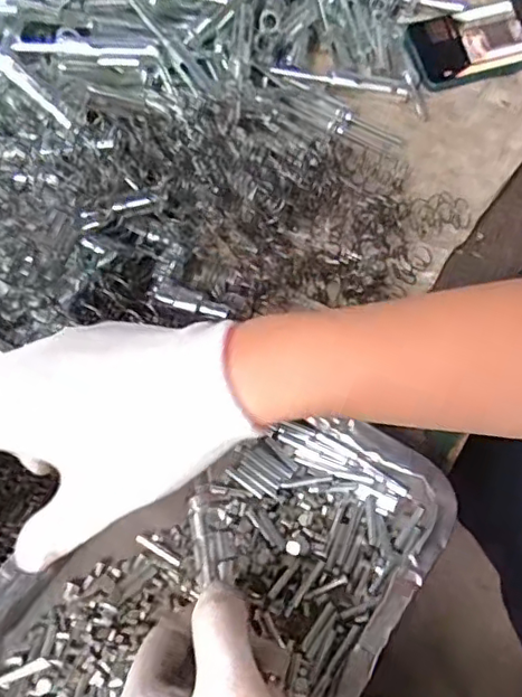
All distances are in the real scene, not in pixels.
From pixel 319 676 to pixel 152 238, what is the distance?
324 mm

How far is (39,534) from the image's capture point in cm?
28.3

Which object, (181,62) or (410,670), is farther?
(410,670)

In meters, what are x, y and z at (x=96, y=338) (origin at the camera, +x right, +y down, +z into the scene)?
(-0.067, -0.003, 0.277)

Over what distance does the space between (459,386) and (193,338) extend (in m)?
0.132

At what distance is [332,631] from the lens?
0.333m

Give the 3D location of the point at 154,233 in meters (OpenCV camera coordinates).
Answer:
(-0.077, -0.084, 0.498)

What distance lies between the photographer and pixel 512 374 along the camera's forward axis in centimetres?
31.2

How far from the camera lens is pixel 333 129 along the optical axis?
56.8 centimetres

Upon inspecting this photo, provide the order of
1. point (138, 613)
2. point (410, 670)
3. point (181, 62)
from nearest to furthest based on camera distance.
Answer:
point (138, 613)
point (181, 62)
point (410, 670)

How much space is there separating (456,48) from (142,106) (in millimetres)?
306

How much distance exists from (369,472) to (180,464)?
0.148 m

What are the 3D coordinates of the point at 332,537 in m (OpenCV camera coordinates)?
(0.042, 0.109, 0.358)

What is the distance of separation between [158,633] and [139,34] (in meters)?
0.461

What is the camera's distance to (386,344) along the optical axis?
0.953ft

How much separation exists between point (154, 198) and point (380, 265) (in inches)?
6.91

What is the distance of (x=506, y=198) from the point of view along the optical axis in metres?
0.515

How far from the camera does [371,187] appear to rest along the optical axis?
52.9 centimetres

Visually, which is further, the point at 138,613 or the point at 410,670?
the point at 410,670

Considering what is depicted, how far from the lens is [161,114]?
0.525 meters

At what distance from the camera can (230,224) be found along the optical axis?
0.487m

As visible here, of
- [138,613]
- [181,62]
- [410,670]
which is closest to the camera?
[138,613]

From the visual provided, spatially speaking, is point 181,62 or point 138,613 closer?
point 138,613
